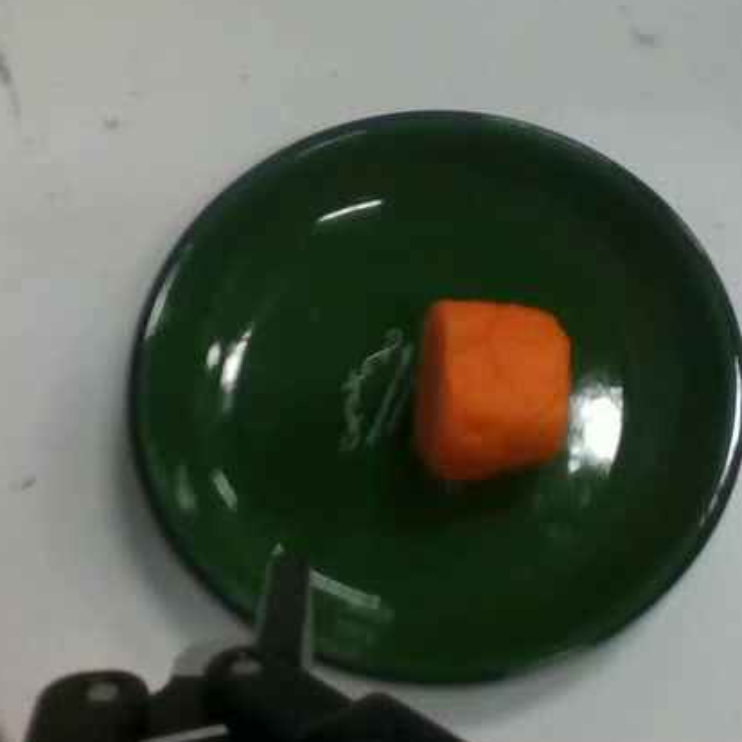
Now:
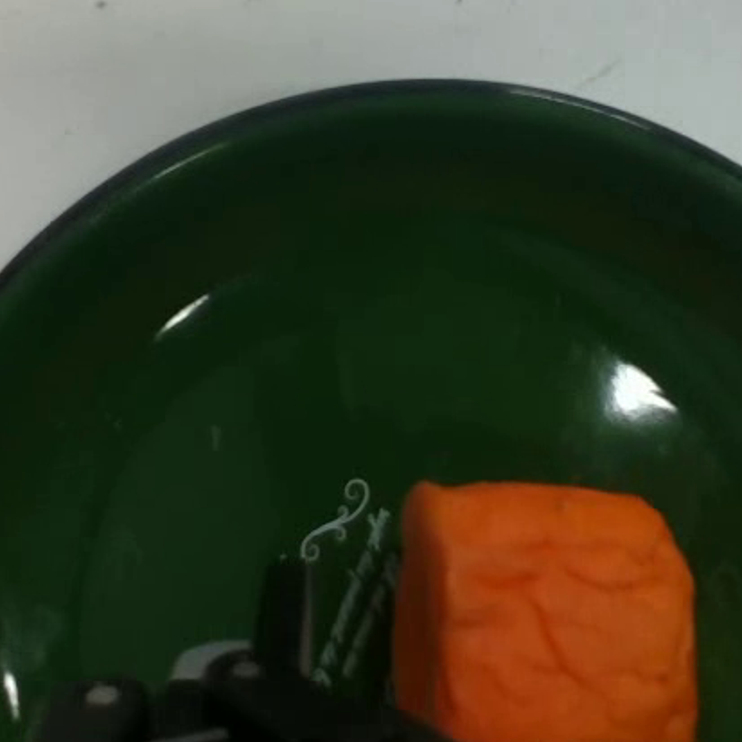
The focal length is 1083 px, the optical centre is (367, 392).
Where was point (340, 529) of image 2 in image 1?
[385, 355]
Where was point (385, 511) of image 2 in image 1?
[410, 344]
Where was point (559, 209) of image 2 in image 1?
[508, 183]
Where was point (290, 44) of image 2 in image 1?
[354, 98]
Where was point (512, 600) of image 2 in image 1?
[478, 345]
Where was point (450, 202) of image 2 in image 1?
[446, 179]
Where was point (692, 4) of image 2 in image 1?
[585, 78]
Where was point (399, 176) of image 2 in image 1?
[418, 165]
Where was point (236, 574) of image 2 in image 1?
[327, 378]
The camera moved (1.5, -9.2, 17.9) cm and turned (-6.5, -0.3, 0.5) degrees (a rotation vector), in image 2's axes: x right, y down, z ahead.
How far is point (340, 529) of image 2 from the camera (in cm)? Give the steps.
Match in image 1: (385, 355)
Lens distortion: small
Without the rotation = (385, 355) rotated by (6.5, 0.3, -0.5) degrees = (390, 231)
Disparity in y = 231 - 529 = -298 px
Pixels from centre = 231 - 392 = -161 px
Depth = (focal length * move down - pixels from centre * move ahead) / disparity = (1083 * (-9.2) - (-161) * 17.9) / (-298) = (-9963.6 - (-2881.9)) / (-298) = -7081.7 / (-298) = 23.8 cm
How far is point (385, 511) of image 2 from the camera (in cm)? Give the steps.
Match in image 1: (410, 344)
Lens distortion: small
Without the rotation = (410, 344) rotated by (6.5, 0.3, -0.5) degrees = (415, 219)
Disparity in y = 219 - 511 = -292 px
Pixels from centre = 219 - 392 = -173 px
Depth = (focal length * move down - pixels from centre * move ahead) / disparity = (1083 * (-9.2) - (-173) * 17.9) / (-292) = (-9963.6 - (-3096.7)) / (-292) = -6866.9 / (-292) = 23.5 cm
